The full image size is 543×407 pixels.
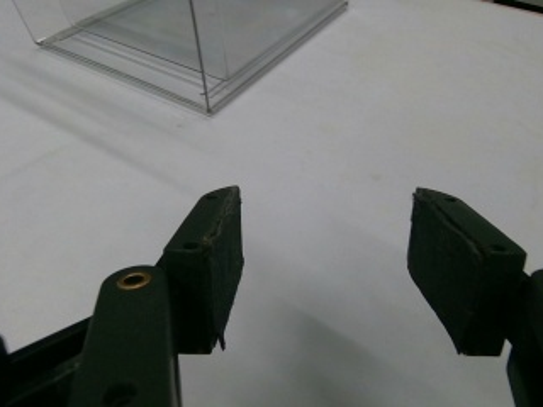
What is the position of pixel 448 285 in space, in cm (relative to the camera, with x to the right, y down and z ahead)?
(3.9, 1.8, 7.9)

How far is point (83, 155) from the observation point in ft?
0.648

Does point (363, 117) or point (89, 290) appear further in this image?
point (363, 117)

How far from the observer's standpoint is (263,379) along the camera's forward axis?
0.124m

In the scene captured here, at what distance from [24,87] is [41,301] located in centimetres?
16.0

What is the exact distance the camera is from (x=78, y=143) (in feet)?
0.668

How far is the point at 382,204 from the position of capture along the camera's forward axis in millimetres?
172

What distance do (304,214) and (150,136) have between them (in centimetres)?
9.9

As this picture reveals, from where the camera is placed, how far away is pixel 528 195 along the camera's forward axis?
0.565 ft

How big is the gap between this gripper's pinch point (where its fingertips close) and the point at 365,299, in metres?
0.047

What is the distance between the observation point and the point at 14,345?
130 millimetres

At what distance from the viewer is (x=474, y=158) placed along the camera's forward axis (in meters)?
0.190

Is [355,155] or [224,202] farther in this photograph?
[355,155]

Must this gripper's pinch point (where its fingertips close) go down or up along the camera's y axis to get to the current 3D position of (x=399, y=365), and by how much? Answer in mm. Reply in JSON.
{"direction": "down", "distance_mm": 50}

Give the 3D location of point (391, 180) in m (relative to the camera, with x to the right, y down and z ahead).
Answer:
(0.060, -0.011, 0.181)

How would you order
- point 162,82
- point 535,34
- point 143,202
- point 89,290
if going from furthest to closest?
point 535,34 → point 162,82 → point 143,202 → point 89,290

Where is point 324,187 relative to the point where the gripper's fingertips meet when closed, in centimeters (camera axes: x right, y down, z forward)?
(1.0, -1.4, 6.8)

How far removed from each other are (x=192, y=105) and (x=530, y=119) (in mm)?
203

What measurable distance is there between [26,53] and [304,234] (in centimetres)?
24.6

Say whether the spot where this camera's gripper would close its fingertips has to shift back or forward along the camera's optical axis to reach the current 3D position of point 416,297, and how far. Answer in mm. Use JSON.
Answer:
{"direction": "forward", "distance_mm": 29}

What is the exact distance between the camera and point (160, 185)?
182mm

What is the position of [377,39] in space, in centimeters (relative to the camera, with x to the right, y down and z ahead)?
(8.2, -12.6, 27.8)

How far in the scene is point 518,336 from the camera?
0.213 ft

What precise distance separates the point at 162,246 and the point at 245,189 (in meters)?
0.047

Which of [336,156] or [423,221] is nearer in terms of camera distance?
[423,221]

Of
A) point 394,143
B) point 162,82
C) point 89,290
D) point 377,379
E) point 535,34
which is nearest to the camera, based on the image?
point 377,379

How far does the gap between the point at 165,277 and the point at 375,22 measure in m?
0.299
